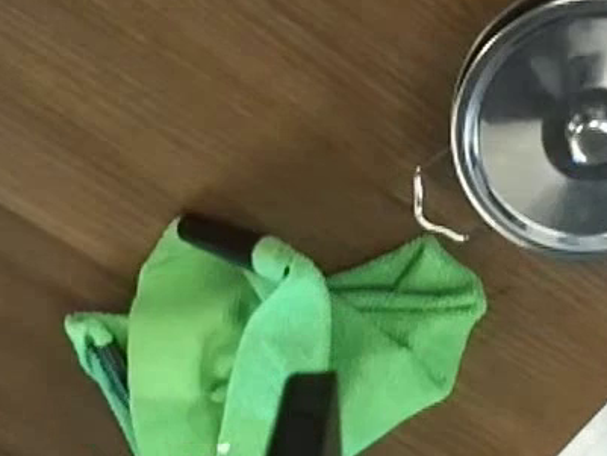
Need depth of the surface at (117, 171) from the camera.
Its depth is about 44.4 centimeters.
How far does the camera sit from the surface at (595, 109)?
I'd estimate 38.2 centimeters.
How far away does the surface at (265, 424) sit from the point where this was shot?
42.4 centimeters from the camera.
